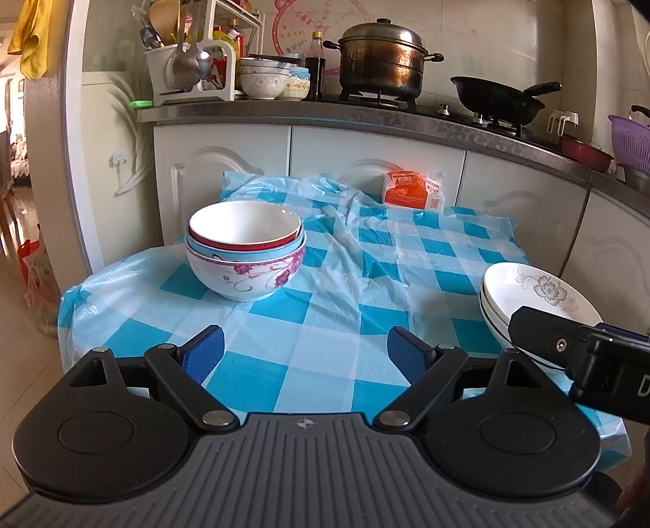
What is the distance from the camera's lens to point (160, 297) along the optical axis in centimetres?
26.2

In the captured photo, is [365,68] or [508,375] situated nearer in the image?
[508,375]

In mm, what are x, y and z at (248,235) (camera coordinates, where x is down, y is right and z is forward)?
(-23, -70, 313)

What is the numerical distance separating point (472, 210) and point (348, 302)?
17.73 inches

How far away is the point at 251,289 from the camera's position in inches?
9.94

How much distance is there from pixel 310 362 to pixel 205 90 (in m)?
0.59

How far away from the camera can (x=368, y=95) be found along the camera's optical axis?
2.289 ft

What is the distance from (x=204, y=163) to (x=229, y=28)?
1.166 feet

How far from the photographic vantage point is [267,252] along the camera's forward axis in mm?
234

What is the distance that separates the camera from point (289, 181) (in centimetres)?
57.5

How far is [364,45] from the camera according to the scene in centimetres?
60.6

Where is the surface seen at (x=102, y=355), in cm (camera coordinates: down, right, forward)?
(3.2, -6.9, 7.6)

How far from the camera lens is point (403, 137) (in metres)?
0.59

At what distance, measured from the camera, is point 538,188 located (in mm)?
511

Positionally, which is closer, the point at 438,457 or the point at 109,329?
the point at 438,457

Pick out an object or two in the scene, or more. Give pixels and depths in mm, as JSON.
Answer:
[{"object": "black wok", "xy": [498, 100], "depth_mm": 604}, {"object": "blue-checked table", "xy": [345, 284], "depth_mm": 307}, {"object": "grey flower", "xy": [549, 290], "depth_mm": 294}, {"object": "steel pot", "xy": [382, 61], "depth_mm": 614}, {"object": "utensil rack", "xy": [158, 70], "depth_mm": 488}, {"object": "orange packet", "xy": [412, 191], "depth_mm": 562}]

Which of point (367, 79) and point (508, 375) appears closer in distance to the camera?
point (508, 375)

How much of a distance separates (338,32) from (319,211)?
821 mm
